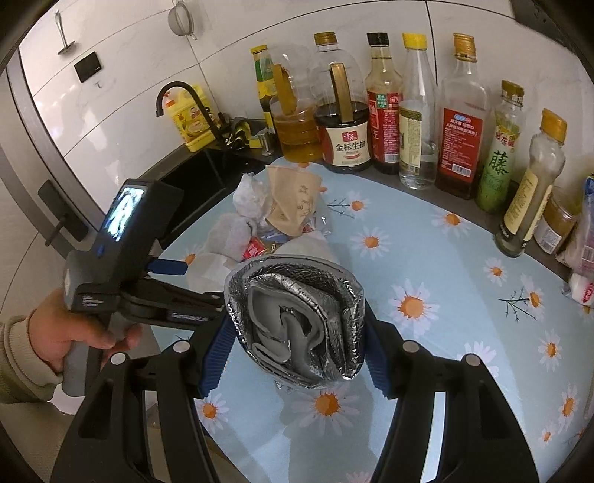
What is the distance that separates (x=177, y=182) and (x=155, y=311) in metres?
0.71

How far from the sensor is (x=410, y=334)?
7.95 inches

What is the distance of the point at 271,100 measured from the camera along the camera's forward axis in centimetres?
40.2

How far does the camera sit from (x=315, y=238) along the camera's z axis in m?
0.27

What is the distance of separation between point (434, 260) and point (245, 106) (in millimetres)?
697

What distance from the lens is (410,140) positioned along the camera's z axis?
26.8 cm

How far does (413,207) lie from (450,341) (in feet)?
0.66

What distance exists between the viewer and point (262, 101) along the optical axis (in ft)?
1.49

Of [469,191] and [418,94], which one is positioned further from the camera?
[469,191]

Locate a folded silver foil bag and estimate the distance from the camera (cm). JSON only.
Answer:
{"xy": [297, 323], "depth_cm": 9.2}

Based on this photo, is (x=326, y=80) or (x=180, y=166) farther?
(x=180, y=166)

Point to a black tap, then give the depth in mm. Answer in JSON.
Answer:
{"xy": [204, 110], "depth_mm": 599}

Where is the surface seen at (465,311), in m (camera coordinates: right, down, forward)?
(0.191, 0.073, 0.193)

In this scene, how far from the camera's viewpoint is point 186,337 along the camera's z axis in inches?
10.50

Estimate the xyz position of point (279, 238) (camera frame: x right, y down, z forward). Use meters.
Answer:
(-0.019, -0.011, 0.296)

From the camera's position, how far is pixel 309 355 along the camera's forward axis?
0.09 meters

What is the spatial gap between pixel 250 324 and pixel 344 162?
1.157ft

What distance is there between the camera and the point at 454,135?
0.756 feet

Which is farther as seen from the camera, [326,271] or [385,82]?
[385,82]
